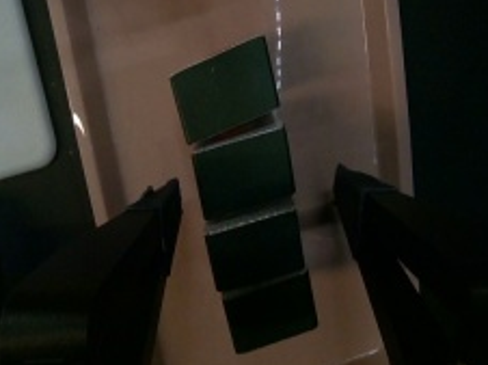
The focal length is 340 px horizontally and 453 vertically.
Input: How far do you reckon the pink tray at (111, 26) is from the sushi roll at (245, 188) in metres?
Output: Around 0.087m.
Input: What is the length of the sushi roll at its widest or tallest, whichever is longer in metres?
Output: Around 0.037m.
Input: What depth would a depth sensor at the camera report for the sushi roll in metres?
Output: Around 0.136m.
